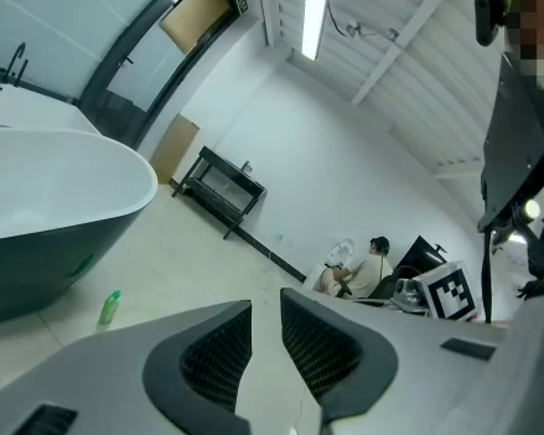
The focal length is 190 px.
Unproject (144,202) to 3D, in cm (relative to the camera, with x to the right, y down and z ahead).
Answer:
(-49.4, -5.2, 63.8)

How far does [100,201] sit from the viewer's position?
744mm

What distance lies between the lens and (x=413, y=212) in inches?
101.98

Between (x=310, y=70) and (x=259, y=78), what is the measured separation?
0.803m

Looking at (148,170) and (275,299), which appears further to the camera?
(275,299)

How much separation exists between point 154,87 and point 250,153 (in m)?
1.507

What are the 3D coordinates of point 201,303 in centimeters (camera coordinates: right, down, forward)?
(-49.8, 62.0, 124.2)

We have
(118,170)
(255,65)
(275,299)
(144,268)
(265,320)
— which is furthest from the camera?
(255,65)

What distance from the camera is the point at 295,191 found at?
2.647m

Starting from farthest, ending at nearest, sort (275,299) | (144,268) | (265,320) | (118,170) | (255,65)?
1. (255,65)
2. (275,299)
3. (265,320)
4. (144,268)
5. (118,170)

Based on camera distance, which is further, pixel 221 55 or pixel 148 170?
pixel 221 55

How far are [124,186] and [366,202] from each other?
2809mm

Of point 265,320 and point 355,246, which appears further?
point 355,246

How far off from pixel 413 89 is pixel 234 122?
2380 mm

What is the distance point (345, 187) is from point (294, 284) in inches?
61.80

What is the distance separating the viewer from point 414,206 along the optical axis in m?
2.575

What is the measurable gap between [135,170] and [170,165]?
173.8 centimetres

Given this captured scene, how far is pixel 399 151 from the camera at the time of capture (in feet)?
8.064

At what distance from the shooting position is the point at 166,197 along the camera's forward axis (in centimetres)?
219.2

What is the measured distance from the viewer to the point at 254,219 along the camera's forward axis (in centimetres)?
275.4

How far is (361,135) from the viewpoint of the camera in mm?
2458

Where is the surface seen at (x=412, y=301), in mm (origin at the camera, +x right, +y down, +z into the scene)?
(173, 106, 195)

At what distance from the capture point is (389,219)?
103.55 inches
